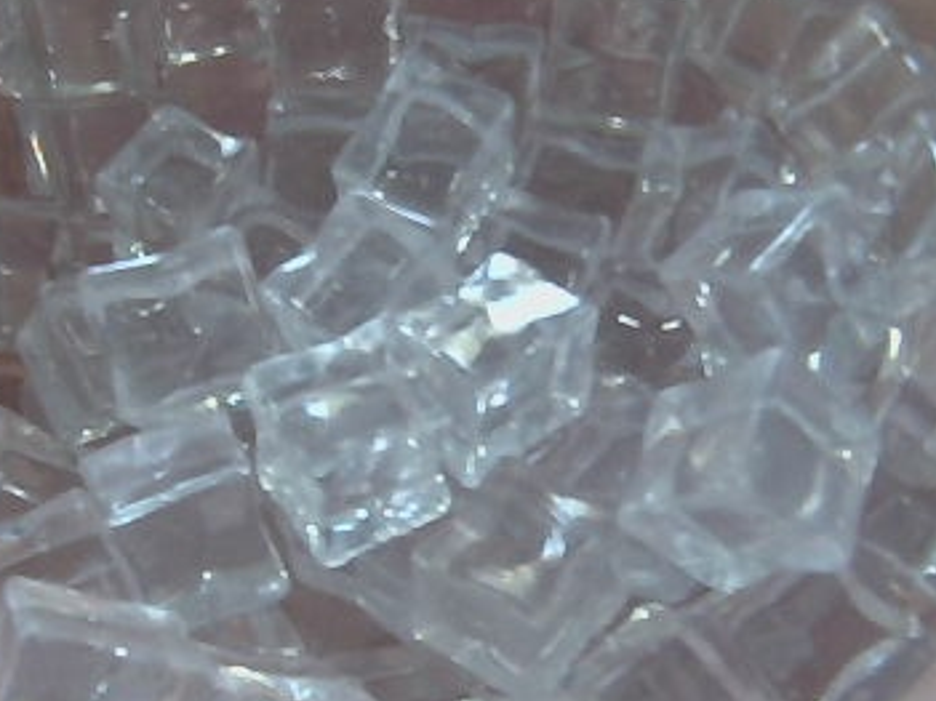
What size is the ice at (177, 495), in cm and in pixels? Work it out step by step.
Actual size ~ 2.9 cm
Opposite edges: (150, 429), (228, 616)
Apparent size = sqrt((228 - 150)**2 + (616 - 429)**2) = 203 px
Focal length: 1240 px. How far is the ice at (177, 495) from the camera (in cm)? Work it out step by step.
Depth = focal length * actual size / apparent size = 1240 * 2.9 / 203 = 17.7 cm
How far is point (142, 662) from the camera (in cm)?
15.3
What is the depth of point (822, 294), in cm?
17.1
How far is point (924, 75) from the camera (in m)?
0.181
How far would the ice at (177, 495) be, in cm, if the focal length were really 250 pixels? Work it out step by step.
Depth = focal length * actual size / apparent size = 250 * 2.9 / 203 = 3.6 cm
